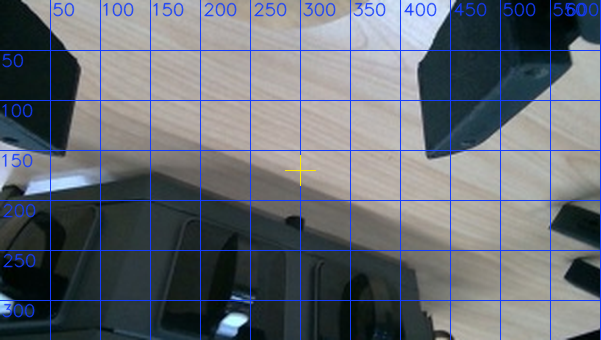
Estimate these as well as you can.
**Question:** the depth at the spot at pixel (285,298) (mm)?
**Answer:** approx. 285 millimeters

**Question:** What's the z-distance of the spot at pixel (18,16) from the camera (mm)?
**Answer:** approx. 78 millimeters

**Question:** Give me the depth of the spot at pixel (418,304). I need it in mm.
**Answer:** approx. 355 millimeters

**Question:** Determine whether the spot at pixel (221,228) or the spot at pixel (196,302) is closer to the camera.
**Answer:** the spot at pixel (196,302)

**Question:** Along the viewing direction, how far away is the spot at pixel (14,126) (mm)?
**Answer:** approx. 78 millimeters

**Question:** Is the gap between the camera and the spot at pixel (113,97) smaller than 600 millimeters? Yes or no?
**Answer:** yes

